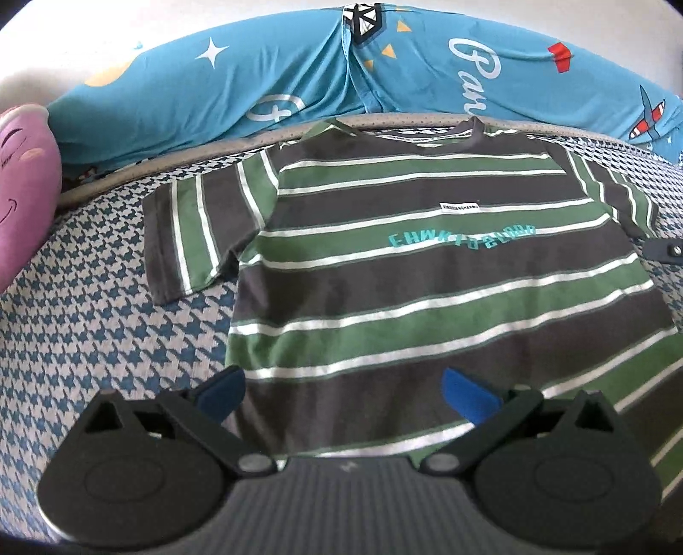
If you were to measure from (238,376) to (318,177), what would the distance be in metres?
0.214

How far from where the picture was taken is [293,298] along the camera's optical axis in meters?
0.213

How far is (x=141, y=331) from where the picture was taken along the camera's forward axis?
208 mm

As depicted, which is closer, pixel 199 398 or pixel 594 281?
pixel 199 398

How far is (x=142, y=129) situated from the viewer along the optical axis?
340mm

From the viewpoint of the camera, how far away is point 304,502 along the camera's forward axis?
4.8cm

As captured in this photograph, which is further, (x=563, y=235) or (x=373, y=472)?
(x=563, y=235)

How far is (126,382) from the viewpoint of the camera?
18.1 centimetres

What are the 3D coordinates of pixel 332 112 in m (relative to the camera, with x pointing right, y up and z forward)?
(-0.020, 0.237, 0.369)

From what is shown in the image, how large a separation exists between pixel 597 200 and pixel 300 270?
1.081ft

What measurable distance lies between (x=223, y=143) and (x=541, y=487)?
1.466 ft

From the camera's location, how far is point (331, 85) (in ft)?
1.143

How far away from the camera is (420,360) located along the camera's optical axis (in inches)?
7.35

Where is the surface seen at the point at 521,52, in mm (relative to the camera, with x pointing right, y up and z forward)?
(260, 362, 321)

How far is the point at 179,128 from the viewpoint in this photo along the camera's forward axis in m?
0.352

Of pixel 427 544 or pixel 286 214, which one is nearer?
pixel 427 544

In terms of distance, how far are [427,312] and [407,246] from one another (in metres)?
0.060

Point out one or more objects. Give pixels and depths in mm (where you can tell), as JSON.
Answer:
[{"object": "long blue printed bolster", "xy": [341, 77], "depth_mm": 344}, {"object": "purple plush toy", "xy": [22, 188]}, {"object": "houndstooth bed cover", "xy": [94, 307], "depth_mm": 223}]
